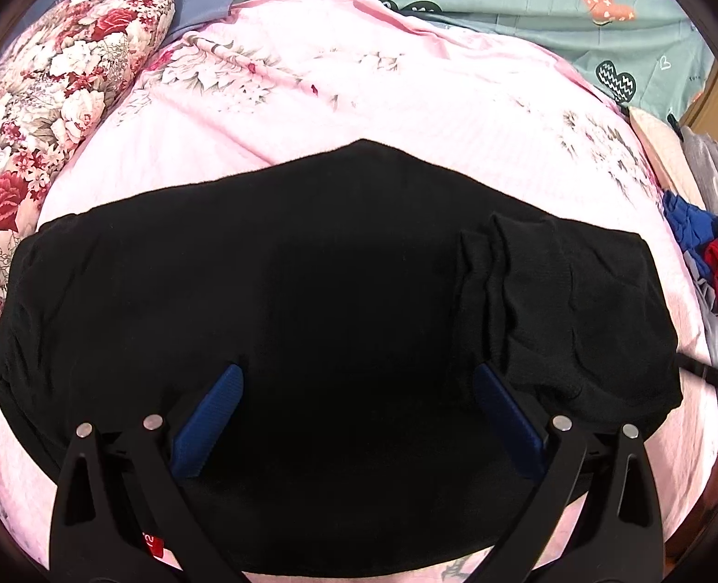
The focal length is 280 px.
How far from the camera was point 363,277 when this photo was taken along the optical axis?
14.1 cm

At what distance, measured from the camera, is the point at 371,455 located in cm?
11.3

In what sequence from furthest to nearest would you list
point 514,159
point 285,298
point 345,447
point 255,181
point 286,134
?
1. point 514,159
2. point 286,134
3. point 255,181
4. point 285,298
5. point 345,447

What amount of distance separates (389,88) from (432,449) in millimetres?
289

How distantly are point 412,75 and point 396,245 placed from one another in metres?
0.227

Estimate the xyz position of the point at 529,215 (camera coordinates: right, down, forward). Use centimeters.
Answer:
(12.3, -5.4, 17.3)

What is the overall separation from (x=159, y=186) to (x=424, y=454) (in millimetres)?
241

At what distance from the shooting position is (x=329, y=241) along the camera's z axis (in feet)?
0.474

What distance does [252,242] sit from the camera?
13.9 cm

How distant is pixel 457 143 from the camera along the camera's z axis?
0.673ft

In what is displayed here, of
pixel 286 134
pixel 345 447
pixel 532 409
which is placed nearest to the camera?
pixel 532 409

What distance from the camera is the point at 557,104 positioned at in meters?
0.275

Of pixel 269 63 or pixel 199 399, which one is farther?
pixel 269 63

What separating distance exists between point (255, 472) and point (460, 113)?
0.315m

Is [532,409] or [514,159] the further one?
[514,159]

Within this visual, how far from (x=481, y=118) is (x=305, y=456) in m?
0.305

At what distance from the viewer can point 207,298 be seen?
0.415 ft

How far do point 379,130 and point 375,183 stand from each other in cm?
7.4

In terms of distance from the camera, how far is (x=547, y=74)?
0.305 metres

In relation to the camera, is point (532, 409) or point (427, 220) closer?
point (532, 409)

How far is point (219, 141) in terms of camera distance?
182 mm

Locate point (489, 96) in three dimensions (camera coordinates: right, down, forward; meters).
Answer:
(0.151, -0.223, 0.244)

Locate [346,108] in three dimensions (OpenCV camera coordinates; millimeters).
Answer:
(-10, -154, 205)
